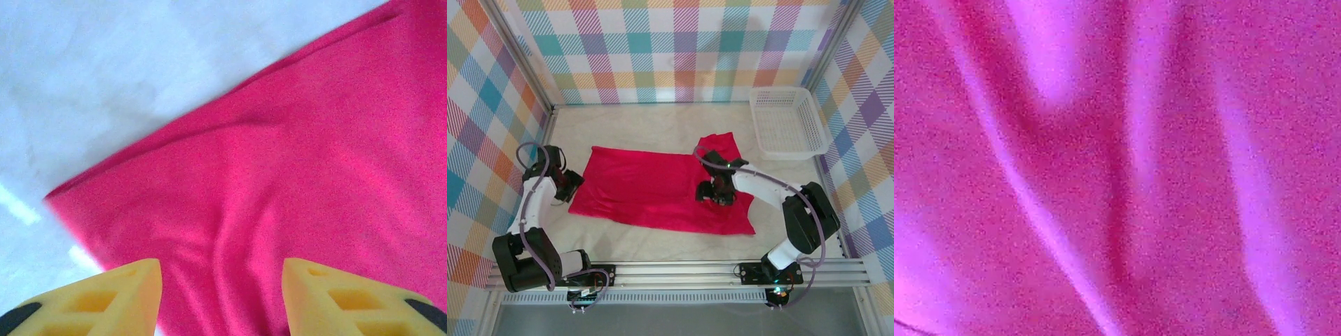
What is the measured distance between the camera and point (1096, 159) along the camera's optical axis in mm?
118

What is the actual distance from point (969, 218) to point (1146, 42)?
6.0 centimetres

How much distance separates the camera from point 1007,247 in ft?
0.423

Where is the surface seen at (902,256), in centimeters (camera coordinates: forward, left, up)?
(13.0, 5.7, -2.3)

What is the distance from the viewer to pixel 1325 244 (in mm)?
121

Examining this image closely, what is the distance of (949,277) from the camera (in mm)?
132

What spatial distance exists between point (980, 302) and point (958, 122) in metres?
0.048

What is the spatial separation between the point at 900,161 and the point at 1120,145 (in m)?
0.055

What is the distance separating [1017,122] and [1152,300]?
0.055m

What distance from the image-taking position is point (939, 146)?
12.3 centimetres

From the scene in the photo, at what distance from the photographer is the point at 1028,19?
0.358ft

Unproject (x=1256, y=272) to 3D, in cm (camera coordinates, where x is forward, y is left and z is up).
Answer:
(12.4, -3.3, -2.5)

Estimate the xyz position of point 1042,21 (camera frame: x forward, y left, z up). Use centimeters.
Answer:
(10.9, 1.6, 3.0)

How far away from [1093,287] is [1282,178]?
5.2 cm

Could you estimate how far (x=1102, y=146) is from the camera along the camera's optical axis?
0.116m

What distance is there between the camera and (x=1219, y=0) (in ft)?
0.359

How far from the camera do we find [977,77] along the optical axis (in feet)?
0.379

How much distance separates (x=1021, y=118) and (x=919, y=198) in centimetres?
3.6
